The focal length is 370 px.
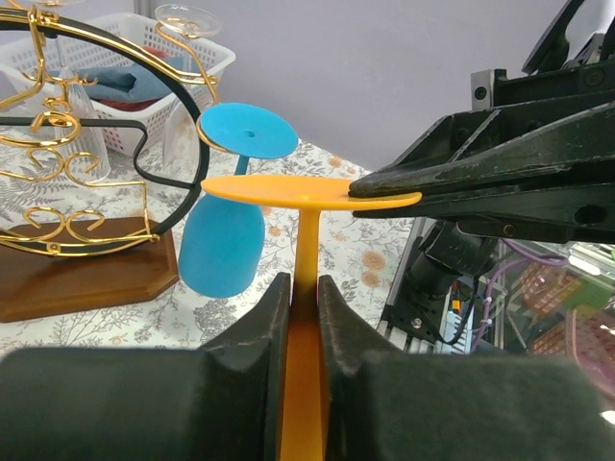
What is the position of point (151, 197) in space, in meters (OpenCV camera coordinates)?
(-0.241, -0.058, 0.567)

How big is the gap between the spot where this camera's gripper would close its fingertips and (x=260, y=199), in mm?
45

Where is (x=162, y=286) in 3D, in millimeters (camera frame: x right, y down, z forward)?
(-180, 63, 456)

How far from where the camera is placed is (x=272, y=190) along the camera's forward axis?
131 mm

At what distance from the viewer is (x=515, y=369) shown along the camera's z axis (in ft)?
0.108

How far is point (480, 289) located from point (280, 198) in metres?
0.552

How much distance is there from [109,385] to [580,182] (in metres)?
0.148

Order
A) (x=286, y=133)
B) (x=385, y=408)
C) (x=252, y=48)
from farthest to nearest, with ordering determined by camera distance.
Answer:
(x=252, y=48)
(x=286, y=133)
(x=385, y=408)

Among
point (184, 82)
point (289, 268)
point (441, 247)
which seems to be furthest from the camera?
point (289, 268)

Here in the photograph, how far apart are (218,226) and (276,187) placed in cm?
19.9

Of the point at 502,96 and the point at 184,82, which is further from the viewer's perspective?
the point at 184,82

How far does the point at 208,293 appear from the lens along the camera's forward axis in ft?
1.174

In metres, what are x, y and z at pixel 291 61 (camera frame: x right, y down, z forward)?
(-0.037, -0.360, 0.770)

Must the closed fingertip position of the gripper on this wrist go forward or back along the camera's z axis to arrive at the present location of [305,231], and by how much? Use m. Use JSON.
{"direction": "back", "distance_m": 0.019}

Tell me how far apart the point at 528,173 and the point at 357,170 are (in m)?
0.648

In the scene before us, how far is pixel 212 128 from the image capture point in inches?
10.52

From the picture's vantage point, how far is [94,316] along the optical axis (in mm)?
419

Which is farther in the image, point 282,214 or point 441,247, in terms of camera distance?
point 282,214

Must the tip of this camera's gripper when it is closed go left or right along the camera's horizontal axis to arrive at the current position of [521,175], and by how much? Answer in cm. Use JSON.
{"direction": "right", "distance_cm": 7.6}

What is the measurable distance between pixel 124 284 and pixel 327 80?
1.843 feet

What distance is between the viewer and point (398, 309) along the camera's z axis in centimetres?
52.6

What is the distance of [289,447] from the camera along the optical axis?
13.1cm

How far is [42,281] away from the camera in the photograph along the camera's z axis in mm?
417

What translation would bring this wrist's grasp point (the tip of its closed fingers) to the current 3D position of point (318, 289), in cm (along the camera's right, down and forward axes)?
(0.7, 0.0, -2.3)

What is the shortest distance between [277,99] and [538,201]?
77.5 cm

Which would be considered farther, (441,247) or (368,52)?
(368,52)

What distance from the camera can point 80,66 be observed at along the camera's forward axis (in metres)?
0.687
